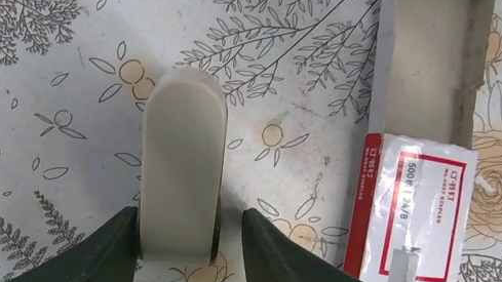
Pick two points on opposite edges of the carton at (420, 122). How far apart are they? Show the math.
Real size ≈ 3.8 cm
Opposite edges: (370, 115), (471, 130)
Size in pixels = sqrt((471 - 370)^2 + (130 - 115)^2) = 102 px
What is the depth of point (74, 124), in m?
0.151
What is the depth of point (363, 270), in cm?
13.6
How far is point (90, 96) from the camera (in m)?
0.151
